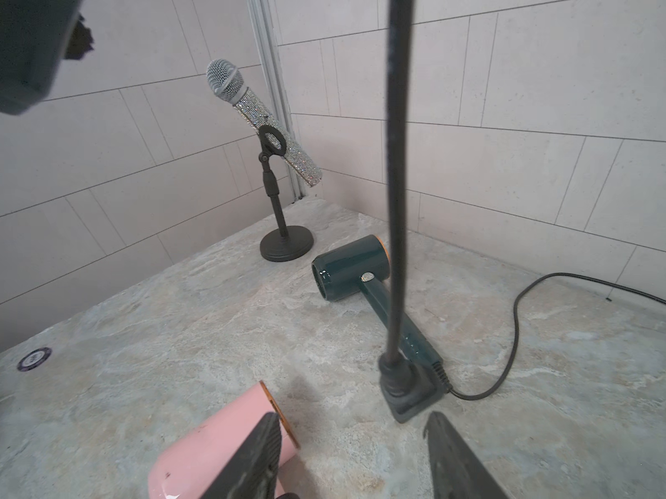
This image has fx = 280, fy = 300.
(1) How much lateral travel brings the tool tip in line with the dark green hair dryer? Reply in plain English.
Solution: Measured left/right from the fingertips, the dark green hair dryer sits 0.4 cm to the left.
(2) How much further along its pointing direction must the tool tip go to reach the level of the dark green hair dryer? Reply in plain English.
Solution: Only counting the approach direction, the dark green hair dryer is forward of the fingertip plane by 32.2 cm.
